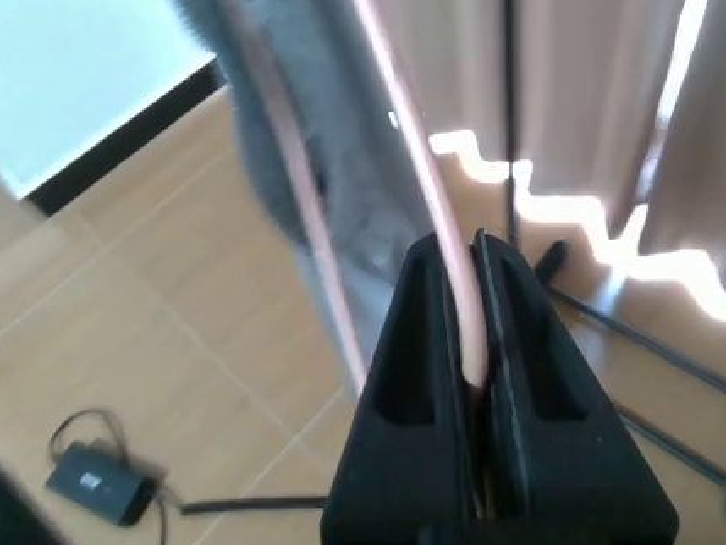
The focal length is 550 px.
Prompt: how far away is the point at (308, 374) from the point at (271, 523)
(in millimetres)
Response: about 282 millimeters

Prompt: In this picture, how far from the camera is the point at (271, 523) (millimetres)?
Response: about 1014 millimeters

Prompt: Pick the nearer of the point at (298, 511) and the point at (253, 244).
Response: the point at (298, 511)

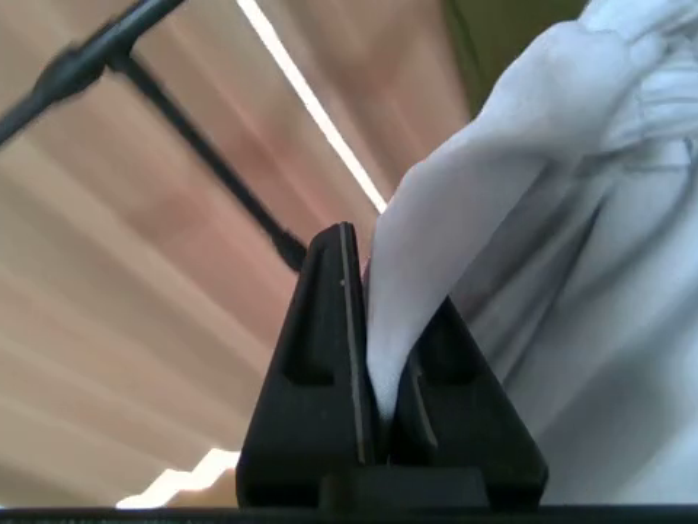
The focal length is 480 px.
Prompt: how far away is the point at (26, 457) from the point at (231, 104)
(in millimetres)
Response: about 1047 millimeters

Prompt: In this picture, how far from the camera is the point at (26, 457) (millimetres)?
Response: about 1108 millimeters

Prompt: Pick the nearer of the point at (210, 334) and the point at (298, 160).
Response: the point at (298, 160)

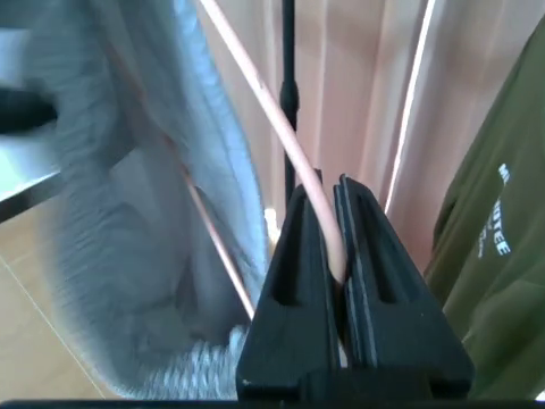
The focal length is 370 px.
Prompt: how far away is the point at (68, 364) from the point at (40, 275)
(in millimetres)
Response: about 386 millimeters

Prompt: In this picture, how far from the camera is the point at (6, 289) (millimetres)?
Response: about 1297 millimeters

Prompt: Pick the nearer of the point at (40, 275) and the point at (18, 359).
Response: the point at (18, 359)

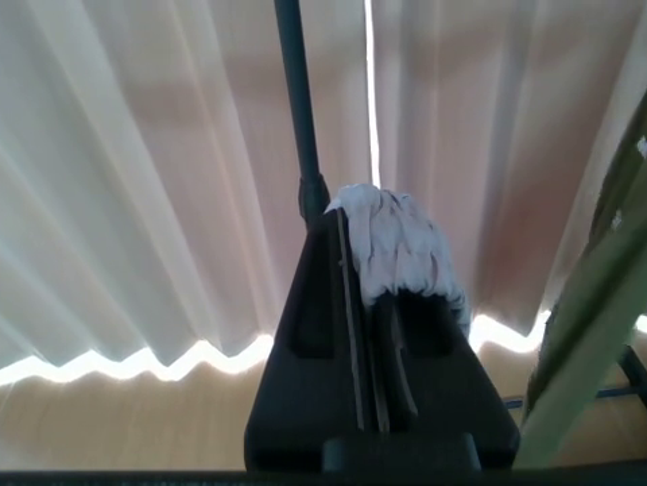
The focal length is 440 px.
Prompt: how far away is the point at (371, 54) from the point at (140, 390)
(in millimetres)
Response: about 1068 millimeters

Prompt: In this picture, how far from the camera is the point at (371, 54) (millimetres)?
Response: about 569 millimeters

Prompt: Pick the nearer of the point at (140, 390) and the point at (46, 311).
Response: the point at (46, 311)

